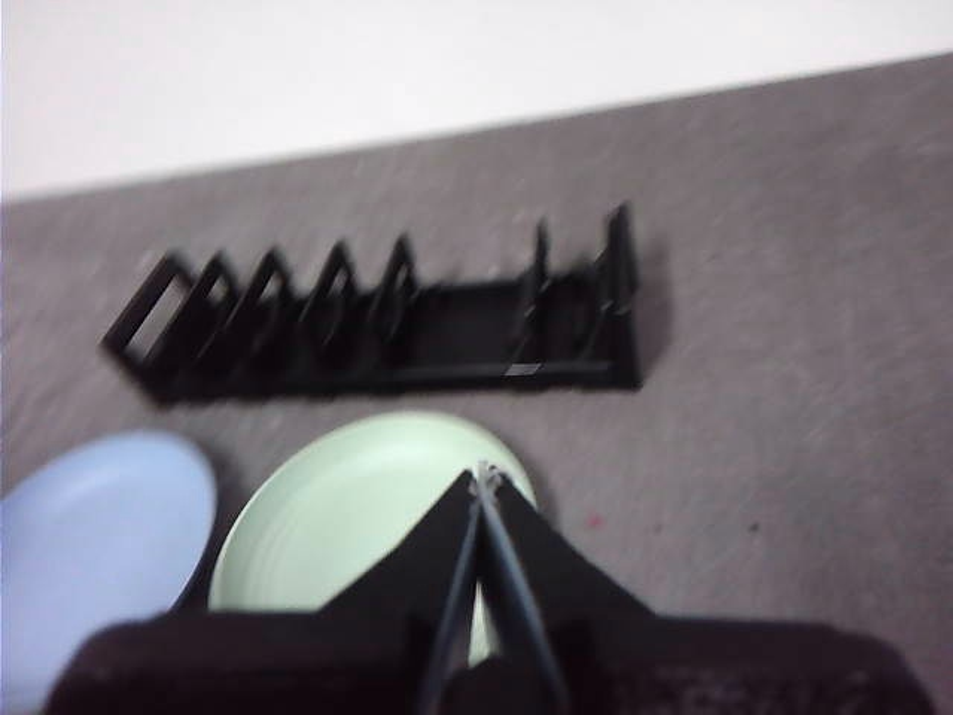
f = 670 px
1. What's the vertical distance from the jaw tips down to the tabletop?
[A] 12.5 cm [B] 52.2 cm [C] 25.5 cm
[C]
